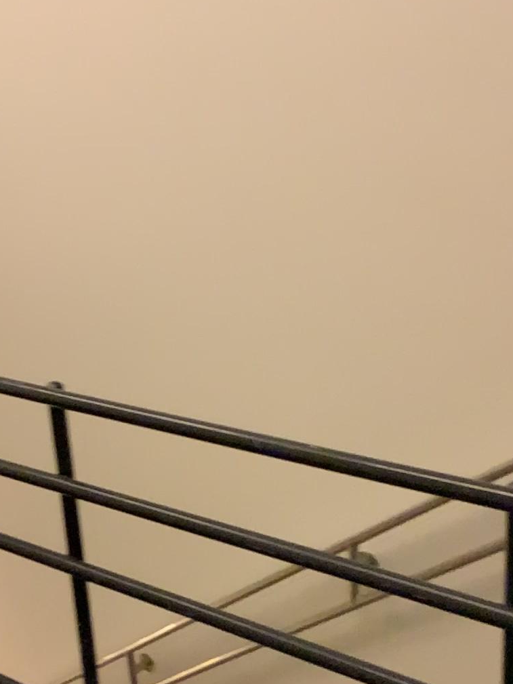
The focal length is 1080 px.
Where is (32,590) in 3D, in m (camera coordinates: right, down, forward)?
(-0.92, 1.02, 4.35)

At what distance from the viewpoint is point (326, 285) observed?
10.0 ft

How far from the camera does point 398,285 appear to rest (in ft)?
9.55

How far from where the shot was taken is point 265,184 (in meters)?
3.09

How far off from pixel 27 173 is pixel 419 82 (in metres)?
1.53

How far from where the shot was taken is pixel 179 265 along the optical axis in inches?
133

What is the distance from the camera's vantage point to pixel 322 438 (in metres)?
3.17

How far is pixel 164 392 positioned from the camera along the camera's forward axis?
11.7 feet

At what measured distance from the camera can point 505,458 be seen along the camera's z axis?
2889 millimetres

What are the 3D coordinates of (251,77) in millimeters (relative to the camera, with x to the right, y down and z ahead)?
(-16, -719, 3026)

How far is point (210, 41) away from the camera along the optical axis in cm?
308

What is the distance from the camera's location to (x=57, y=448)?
2.00 metres

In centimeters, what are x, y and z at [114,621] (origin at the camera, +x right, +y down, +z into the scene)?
(-54, 106, 401)
